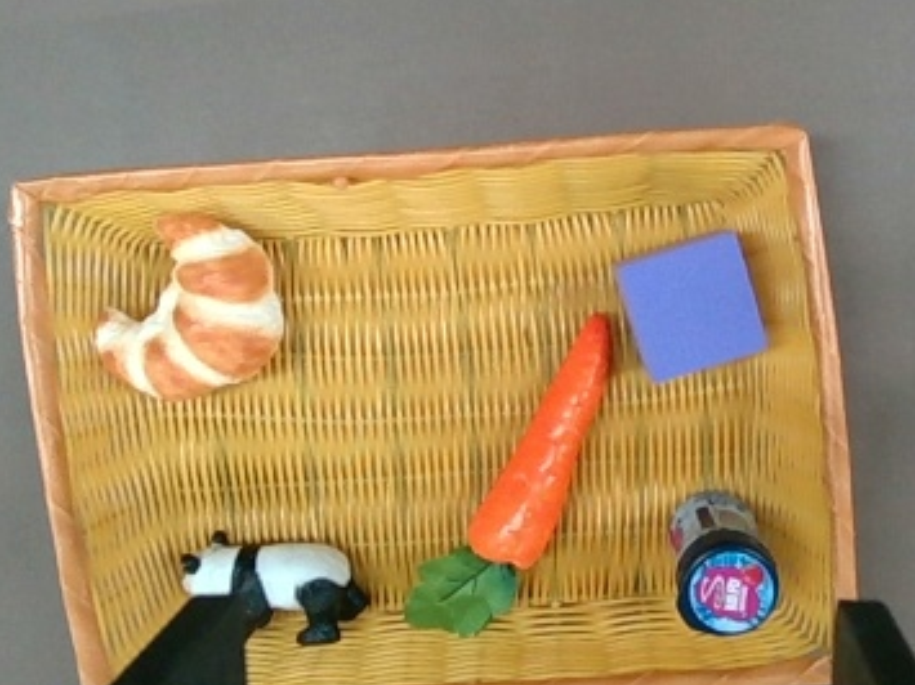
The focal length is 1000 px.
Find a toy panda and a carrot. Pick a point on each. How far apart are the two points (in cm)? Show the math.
Toy panda: pixel (292, 578), depth ≈ 53.0 cm
Carrot: pixel (516, 521), depth ≈ 52.0 cm
Difference across the image ≈ 12.5 cm
Depth difference = 53.0 − 52.0 = 1.0 cm
Distance = √(difference across the image² + depth difference²) = √(12.5² + 1.0²) = 12.5 cm
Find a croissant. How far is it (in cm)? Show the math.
Position in the image: (212, 333)
Opposite edges: (153, 395), (244, 234)
Apparent span = √((244 − 153)² + (395 − 234)²) = 185 px
Actual span ≈ 9.6 cm
Distance = focal length × actual span ÷ apparent span = 1000 × 9.6 ÷ 185 = 51.9 cm
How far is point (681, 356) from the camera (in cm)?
49.3
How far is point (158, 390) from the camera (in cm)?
51.4
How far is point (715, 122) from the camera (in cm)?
55.1
